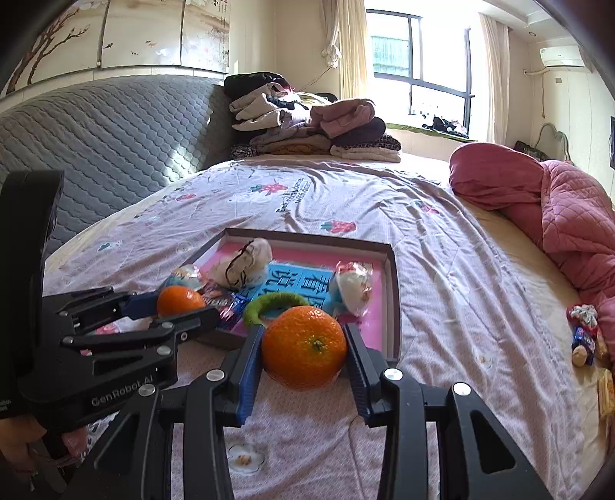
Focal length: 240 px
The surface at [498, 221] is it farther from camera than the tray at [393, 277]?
Yes
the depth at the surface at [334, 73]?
It's roughly 76.8 inches from the lens.
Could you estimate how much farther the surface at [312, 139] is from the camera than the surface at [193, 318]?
That's about 41.4 inches.
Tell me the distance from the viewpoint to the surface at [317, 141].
The depth is 46.8 inches.
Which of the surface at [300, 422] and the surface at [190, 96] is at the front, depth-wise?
Should be the surface at [300, 422].
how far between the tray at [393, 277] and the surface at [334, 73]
Roughly 108.5 inches in a straight line.
